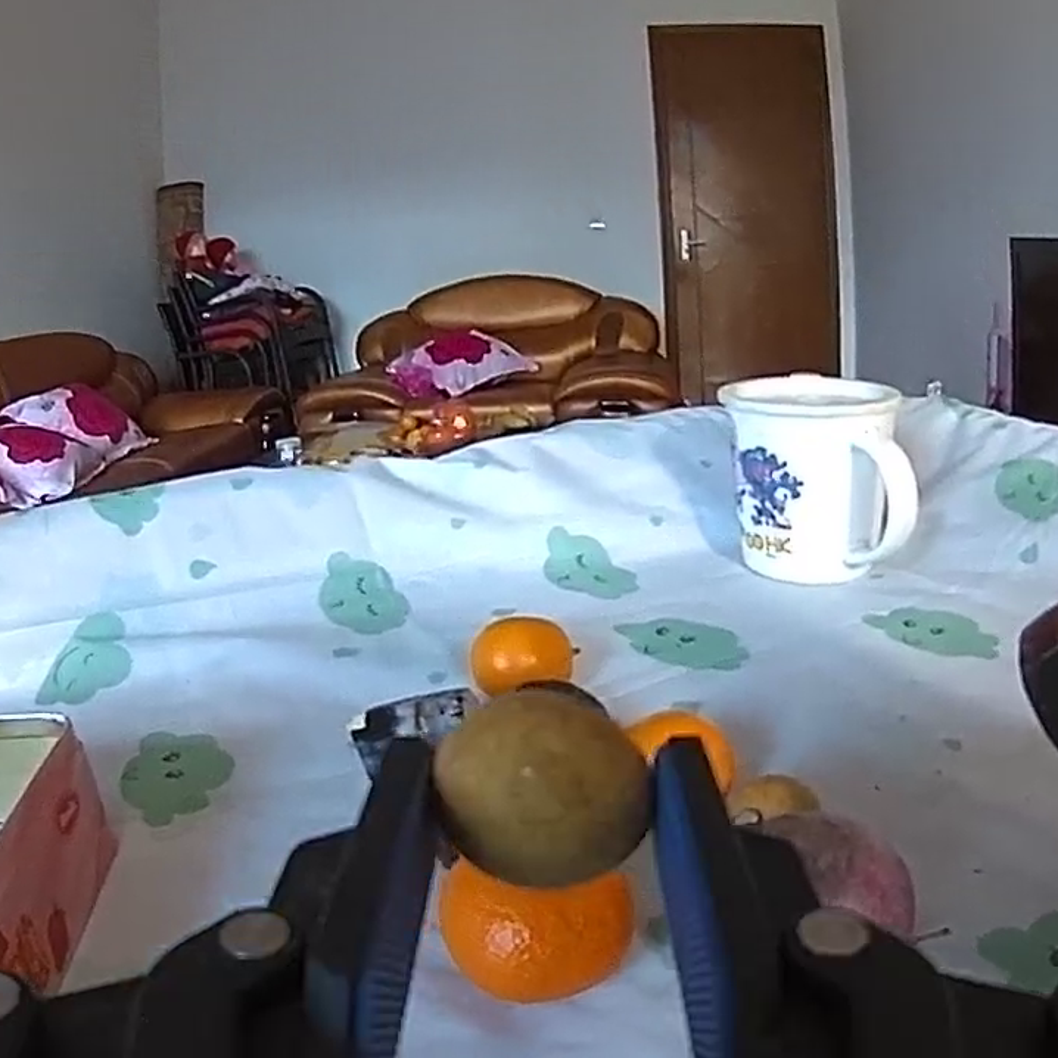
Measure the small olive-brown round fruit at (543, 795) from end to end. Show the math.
True size: about 2.6 cm
Endpoints: (470, 715), (611, 868)
Size in the image = sqrt((611 - 470)^2 + (868 - 715)^2) = 208 px
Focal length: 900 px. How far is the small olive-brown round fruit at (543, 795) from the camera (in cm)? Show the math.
Depth = focal length * true size / size in the image = 900 * 2.6 / 208 = 11.2 cm
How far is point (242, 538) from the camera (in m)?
0.464
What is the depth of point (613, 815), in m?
0.107
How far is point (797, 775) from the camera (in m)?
0.284
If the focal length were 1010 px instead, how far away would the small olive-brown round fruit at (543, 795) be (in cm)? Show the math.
Depth = focal length * true size / size in the image = 1010 * 2.6 / 208 = 12.6 cm
